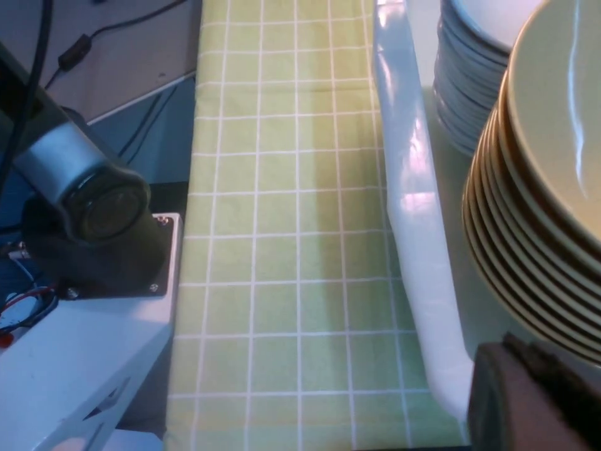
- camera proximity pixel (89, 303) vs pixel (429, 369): Pixel (429, 369).
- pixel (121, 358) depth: 485 millimeters.
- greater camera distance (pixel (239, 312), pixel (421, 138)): Pixel (239, 312).
